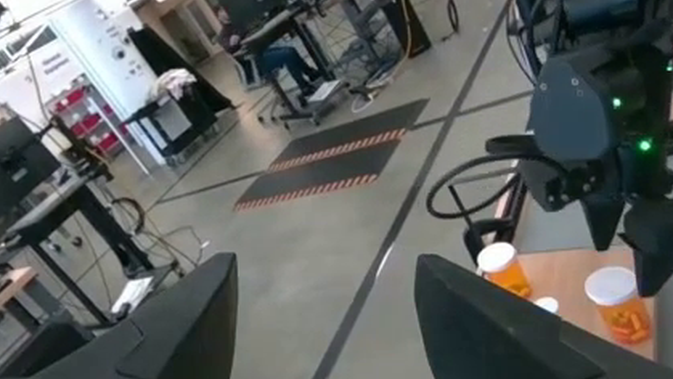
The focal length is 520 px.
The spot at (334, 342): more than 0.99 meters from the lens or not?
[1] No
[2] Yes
[2]
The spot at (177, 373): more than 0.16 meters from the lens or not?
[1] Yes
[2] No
[2]
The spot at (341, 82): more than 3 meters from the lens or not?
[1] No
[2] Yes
[2]
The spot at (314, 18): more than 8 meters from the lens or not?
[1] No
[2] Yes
[1]
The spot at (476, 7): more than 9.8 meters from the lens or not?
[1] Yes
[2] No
[2]
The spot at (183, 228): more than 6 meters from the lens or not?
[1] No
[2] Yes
[1]
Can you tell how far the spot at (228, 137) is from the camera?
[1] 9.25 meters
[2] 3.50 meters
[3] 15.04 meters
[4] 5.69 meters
[4]
